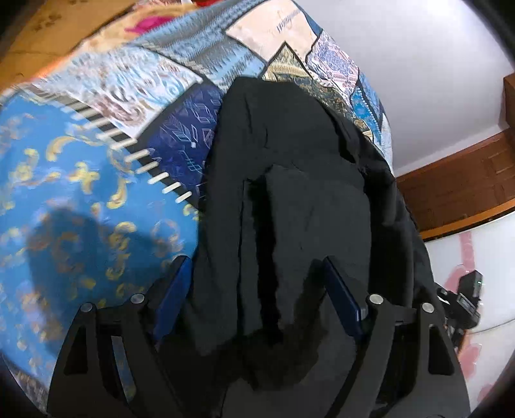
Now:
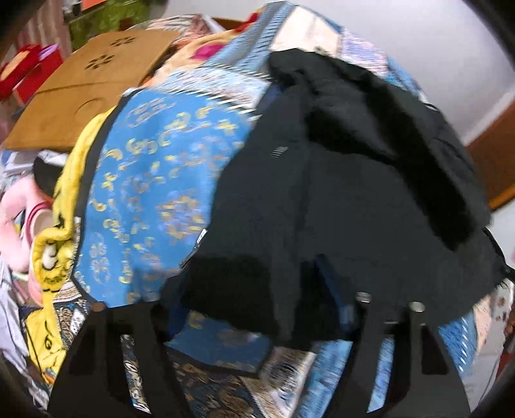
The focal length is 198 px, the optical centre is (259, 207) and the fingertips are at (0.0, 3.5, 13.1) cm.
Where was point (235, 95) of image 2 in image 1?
[115, 111]
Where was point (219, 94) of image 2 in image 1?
[92, 109]
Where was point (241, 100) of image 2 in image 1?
[122, 122]
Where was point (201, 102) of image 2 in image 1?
[63, 123]
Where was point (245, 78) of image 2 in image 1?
[160, 72]
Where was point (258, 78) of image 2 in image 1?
[185, 71]
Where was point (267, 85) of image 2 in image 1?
[190, 84]
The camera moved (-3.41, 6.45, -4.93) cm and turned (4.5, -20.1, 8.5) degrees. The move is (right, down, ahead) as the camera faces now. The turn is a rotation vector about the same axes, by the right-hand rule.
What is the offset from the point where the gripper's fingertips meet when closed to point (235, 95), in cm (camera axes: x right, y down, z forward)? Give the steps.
In image 1: (115, 111)
Lens distortion: noticeable, but triangulation still works here
Without the rotation = (115, 111) rotated by (-4.5, 20.1, -8.5) degrees = (196, 157)
Disparity in y = 157 - 95 = 62 px
Pixels from centre = 157 - 207 = -50 px
Depth = (focal length * move down - pixels from centre * move ahead) / disparity = (198 * 6.45 - (-50) * (-4.93)) / 62 = (1277.1 - 246.5) / 62 = 1030.6 / 62 = 16.6 cm
Right of the camera ≈ -2.3 cm
Down from the camera ≈ -10.8 cm
From the fingertips = (right, down, depth) - fingertips = (-2.3, -10.8, 16.6) - (0.0, 3.5, 13.1) = (-2.3, -14.3, 3.5) cm
Between the fingers? no
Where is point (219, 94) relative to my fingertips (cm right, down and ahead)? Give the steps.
In image 1: (92, 109)
Lens distortion: noticeable, but triangulation still works here
Without the rotation = (92, 109) rotated by (-4.5, 20.1, -8.5) degrees = (181, 160)
Disparity in y = 160 - 94 = 66 px
Pixels from centre = 160 - 207 = -47 px
Depth = (focal length * move down - pixels from centre * move ahead) / disparity = (198 * 6.45 - (-47) * (-4.93)) / 66 = (1277.1 - 231.71) / 66 = 1045.39 / 66 = 15.8 cm
Right of the camera ≈ -3.7 cm
Down from the camera ≈ -10.4 cm
From the fingertips = (right, down, depth) - fingertips = (-3.7, -10.4, 15.8) - (0.0, 3.5, 13.1) = (-3.7, -13.9, 2.7) cm
Between the fingers? no
